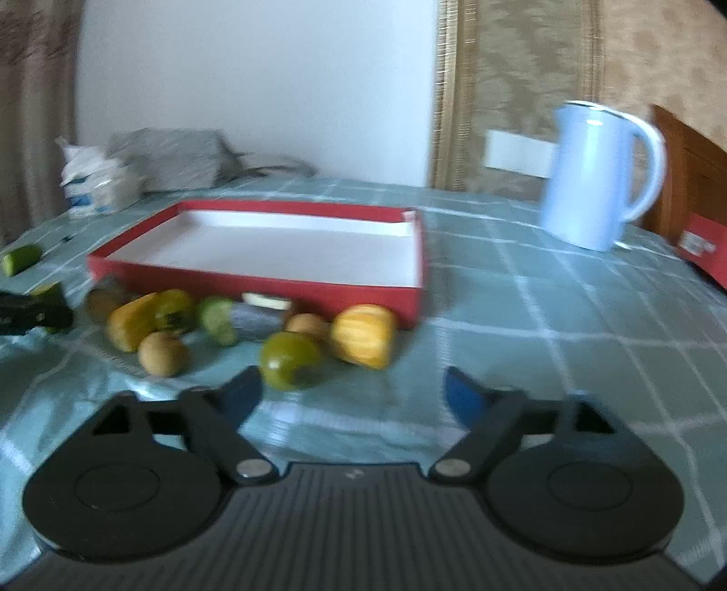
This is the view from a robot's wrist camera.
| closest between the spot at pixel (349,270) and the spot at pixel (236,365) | The spot at pixel (236,365) |
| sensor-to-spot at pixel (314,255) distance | 34.7 cm |
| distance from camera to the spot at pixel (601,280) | 34.2 cm |
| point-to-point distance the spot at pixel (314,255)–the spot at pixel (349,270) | 4.7 cm |
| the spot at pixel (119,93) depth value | 77.1 cm |
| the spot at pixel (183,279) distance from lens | 24.6 cm |
